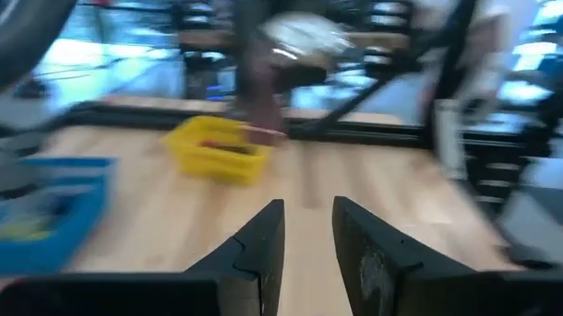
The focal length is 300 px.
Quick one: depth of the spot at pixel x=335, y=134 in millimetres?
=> 599 millimetres
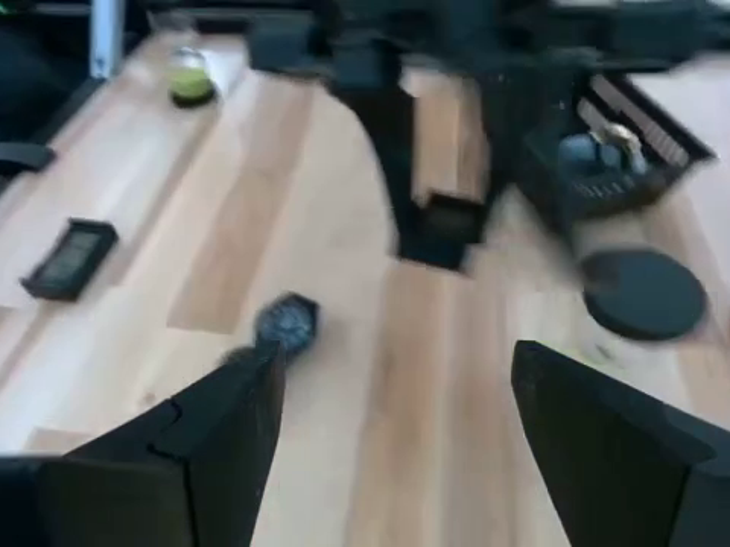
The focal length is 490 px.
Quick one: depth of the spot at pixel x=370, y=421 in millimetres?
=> 268 millimetres
